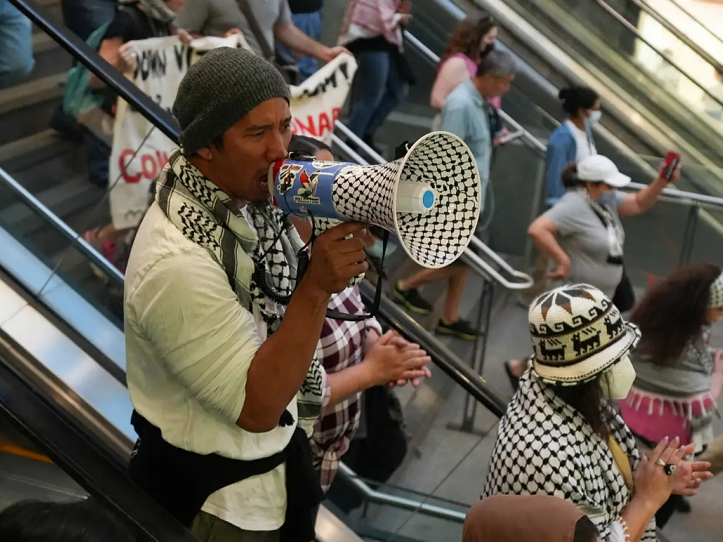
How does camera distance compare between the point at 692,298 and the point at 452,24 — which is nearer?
the point at 692,298

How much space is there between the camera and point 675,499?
10.9 ft

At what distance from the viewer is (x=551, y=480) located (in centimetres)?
180

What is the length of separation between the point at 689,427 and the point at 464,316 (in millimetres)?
1414

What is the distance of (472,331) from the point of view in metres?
4.32

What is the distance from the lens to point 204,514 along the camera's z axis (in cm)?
152

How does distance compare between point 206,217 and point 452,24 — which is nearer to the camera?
point 206,217

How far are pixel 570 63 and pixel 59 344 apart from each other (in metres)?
4.74

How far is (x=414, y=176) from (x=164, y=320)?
41cm

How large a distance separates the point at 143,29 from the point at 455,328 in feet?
6.69

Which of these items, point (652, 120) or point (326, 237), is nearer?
point (326, 237)

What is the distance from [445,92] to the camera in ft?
15.4

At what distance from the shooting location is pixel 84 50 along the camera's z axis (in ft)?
8.18

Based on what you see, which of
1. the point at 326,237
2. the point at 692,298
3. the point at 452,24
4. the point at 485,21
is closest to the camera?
the point at 326,237

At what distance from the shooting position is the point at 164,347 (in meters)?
1.27

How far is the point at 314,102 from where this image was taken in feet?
10.7

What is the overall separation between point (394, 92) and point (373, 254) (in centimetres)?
184

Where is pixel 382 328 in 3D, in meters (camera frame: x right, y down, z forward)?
(0.06, 0.16, 2.39)

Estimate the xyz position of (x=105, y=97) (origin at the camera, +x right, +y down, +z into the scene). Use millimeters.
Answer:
(-817, -553, 2857)

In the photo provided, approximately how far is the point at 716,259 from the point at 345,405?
347cm

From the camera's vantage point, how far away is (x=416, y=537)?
7.79 feet

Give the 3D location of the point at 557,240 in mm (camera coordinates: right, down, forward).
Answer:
(911, -142, 4096)

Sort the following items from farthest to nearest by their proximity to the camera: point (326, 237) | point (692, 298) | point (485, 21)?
point (485, 21) > point (692, 298) > point (326, 237)
